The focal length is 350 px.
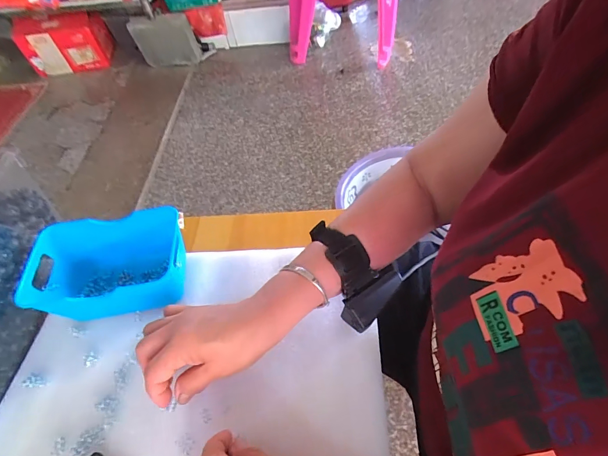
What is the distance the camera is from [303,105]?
5.124ft

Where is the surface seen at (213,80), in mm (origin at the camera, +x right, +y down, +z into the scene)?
(-429, -712, 1822)

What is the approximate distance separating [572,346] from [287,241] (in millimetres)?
374

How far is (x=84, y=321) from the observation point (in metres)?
0.412

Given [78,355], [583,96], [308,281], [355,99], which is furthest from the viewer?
[355,99]

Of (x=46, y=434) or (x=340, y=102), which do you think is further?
(x=340, y=102)

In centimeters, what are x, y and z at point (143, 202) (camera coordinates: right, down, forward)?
(-55.5, -8.4, 130.2)

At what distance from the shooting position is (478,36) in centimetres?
174.1

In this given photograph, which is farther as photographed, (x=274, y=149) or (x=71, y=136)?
(x=71, y=136)

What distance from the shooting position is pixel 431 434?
30.4 cm

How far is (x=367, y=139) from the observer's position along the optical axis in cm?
136.0

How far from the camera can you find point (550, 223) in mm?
166

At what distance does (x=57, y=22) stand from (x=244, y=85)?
0.997 m

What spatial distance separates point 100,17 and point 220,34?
583 millimetres

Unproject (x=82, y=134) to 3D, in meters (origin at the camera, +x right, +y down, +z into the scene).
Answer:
(-0.946, -0.398, 1.646)

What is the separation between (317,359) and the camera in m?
0.356

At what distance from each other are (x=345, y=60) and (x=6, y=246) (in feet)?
5.404

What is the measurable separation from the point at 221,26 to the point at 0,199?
1.878m

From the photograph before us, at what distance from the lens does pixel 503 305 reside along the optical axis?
181mm

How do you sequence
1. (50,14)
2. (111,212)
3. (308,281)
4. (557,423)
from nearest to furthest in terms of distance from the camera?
(557,423)
(308,281)
(111,212)
(50,14)

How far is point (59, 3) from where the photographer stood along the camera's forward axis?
1.824m

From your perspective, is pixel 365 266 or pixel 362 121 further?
pixel 362 121

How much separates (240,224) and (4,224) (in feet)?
0.838
